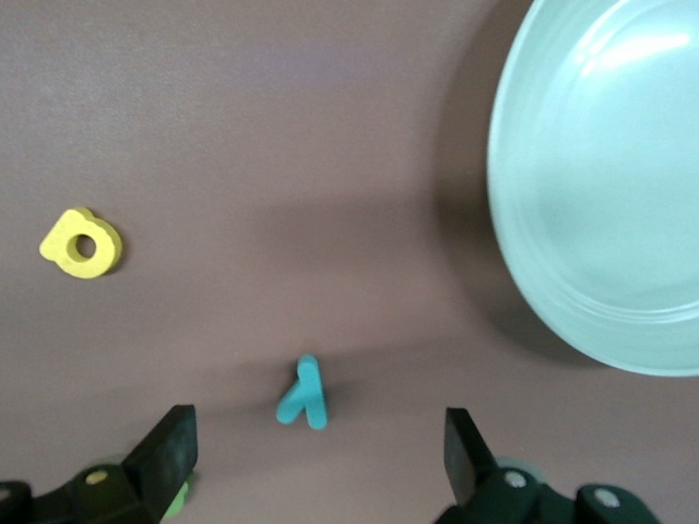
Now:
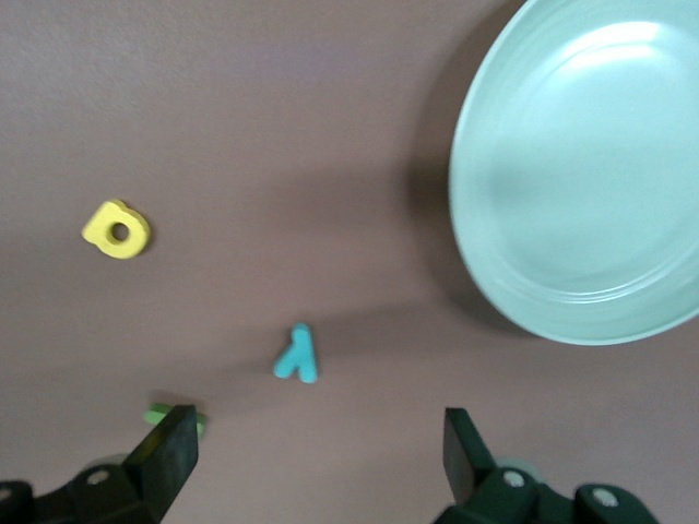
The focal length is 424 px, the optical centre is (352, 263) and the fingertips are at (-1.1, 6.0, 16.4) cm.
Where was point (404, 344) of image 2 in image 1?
[437, 380]
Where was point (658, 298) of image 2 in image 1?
out of view
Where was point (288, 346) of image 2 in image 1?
[293, 384]
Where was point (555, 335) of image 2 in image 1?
[627, 365]
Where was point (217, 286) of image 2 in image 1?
[205, 312]
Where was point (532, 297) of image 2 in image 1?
[594, 318]
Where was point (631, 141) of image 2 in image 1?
out of view
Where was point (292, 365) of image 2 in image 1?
[298, 407]
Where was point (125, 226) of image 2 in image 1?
[91, 239]
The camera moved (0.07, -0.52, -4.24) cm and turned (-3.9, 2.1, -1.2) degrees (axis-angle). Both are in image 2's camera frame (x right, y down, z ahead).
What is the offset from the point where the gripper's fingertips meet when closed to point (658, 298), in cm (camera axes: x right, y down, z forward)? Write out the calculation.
Same point in image 1: out of view, so can't triangulate
Depth by eye: about 24.7 cm
Right of the camera: about 18.0 cm
Down from the camera: about 2.1 cm
From the fingertips = (right, down, depth) - fingertips = (18.0, 2.1, 24.7) - (-1.1, 6.0, 16.4) = (19.1, -3.9, 8.3) cm
Between the fingers? no
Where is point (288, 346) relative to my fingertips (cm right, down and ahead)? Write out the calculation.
Same point in image 1: (293, 384)
Lens distortion: small
With the camera's turn undone = (293, 384) rotated by (3.9, -2.1, 1.2) degrees = (276, 353)
Parallax in x = 276 - 288 = -12 px
Pixels from centre = 276 - 352 = -76 px
Depth = (focal length * move right - pixels from centre * move ahead) / parallax = (424 * 0.07 - (-76) * (-4.24)) / (-12) = (29.68 - 322.24) / (-12) = -292.56 / (-12) = 24.4 cm
Right of the camera = (x - centre x) * depth / focal length = (288 - 352) * 24.4 / 424 = -3.7 cm
Down from the camera = (y - centre y) * depth / focal length = (346 - 263) * 24.4 / 424 = 4.8 cm
From the fingertips = (right, down, depth) - fingertips = (-3.7, 4.8, 24.4) - (-1.1, 6.0, 16.4) = (-2.6, -1.2, 8.0) cm
Between the fingers? no
